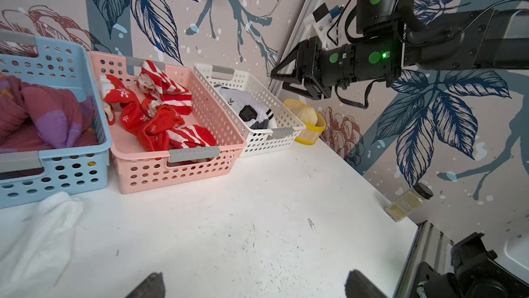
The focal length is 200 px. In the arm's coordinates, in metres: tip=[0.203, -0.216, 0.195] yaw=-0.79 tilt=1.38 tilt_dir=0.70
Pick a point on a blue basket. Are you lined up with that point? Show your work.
Blue basket: pixel (75, 167)
Going straight down, the gripper lands: below the picture
Gap right in the picture ≈ -0.182 m
Gap up in the picture ≈ 0.147 m
Picture right, in the arm's axes = (cos(yaw), sin(yaw)) = (cos(-0.79), sin(-0.79)) = (0.704, -0.710)
Picture up, in the arm's axes = (-sin(yaw), cos(yaw)) = (0.710, 0.704)
Move = gap right · picture right + gap up · picture up = -0.182 · (0.704, -0.710) + 0.147 · (0.710, 0.704) = (-0.024, 0.233) m
Target = tip + move = (0.203, -0.216) + (-0.024, 0.233) = (0.179, 0.017) m
Length of the move = √((-0.024)² + 0.233²) = 0.234 m
Lined up (within 0.02 m)? 0.234 ≥ 0.02, so no
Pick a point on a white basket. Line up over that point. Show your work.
White basket: pixel (264, 140)
Going straight down, the gripper lands: below the picture
Gap right in the picture ≈ 0.082 m
Gap up in the picture ≈ 0.361 m
Picture right, in the arm's axes = (cos(yaw), sin(yaw)) = (cos(-0.79), sin(-0.79)) = (0.704, -0.710)
Picture up, in the arm's axes = (-sin(yaw), cos(yaw)) = (0.710, 0.704)
Move = gap right · picture right + gap up · picture up = 0.082 · (0.704, -0.710) + 0.361 · (0.710, 0.704) = (0.314, 0.196) m
Target = tip + move = (0.203, -0.216) + (0.314, 0.196) = (0.517, -0.020) m
Length of the move = √(0.314² + 0.196²) = 0.370 m
Lined up to begin with (within 0.02 m)? 0.370 ≥ 0.02, so no
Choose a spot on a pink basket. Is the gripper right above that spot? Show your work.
Pink basket: pixel (145, 169)
Going straight down, the gripper lands: below the picture
Gap right in the picture ≈ -0.112 m
Gap up in the picture ≈ 0.176 m
Picture right, in the arm's axes = (cos(yaw), sin(yaw)) = (cos(-0.79), sin(-0.79)) = (0.704, -0.710)
Picture up, in the arm's axes = (-sin(yaw), cos(yaw)) = (0.710, 0.704)
Move = gap right · picture right + gap up · picture up = -0.112 · (0.704, -0.710) + 0.176 · (0.710, 0.704) = (0.046, 0.203) m
Target = tip + move = (0.203, -0.216) + (0.046, 0.203) = (0.249, -0.013) m
Length of the move = √(0.046² + 0.203²) = 0.208 m
Lined up (within 0.02 m)? 0.208 ≥ 0.02, so no
